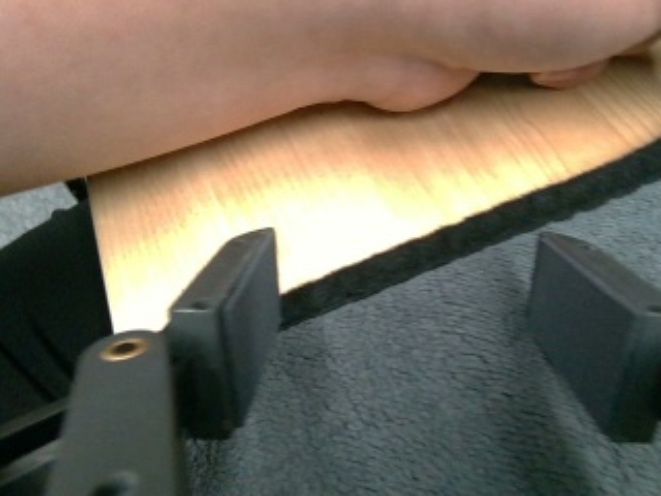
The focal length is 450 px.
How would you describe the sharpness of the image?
Slightly blurry and grainy

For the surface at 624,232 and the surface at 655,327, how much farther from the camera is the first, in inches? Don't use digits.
Two inches

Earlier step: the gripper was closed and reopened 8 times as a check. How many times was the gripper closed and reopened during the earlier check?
It was closed and reopened 8 times.

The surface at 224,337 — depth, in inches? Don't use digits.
Three inches

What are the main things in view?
A person's arm, a wooden surface, grey fabric, dark gripper jaws

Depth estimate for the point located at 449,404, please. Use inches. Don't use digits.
Four inches

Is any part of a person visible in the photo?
Yes, a person's bare arm or hand is visible.

